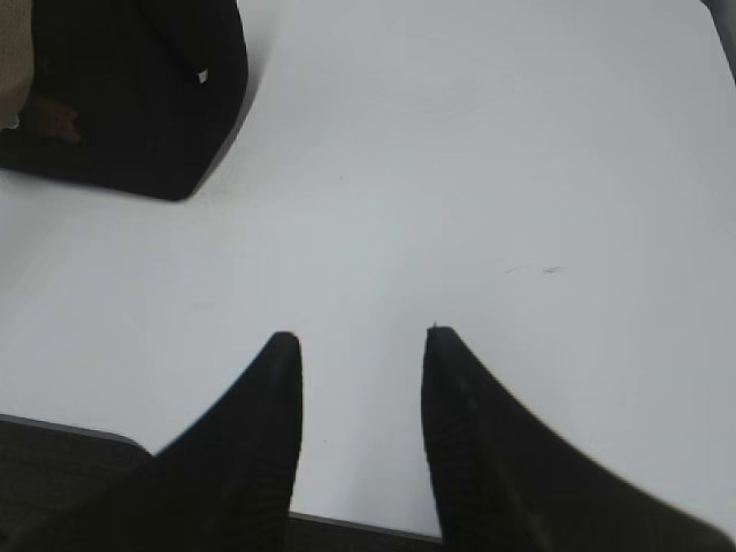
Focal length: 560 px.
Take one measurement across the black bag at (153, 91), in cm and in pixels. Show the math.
True span ≈ 16.8 cm
Endpoints: (35, 70), (248, 109)
Span in pixels = sqrt((248 - 35)^2 + (109 - 70)^2) = 217 px
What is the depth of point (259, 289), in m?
0.392
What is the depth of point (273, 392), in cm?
9.0
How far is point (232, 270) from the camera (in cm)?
40.0
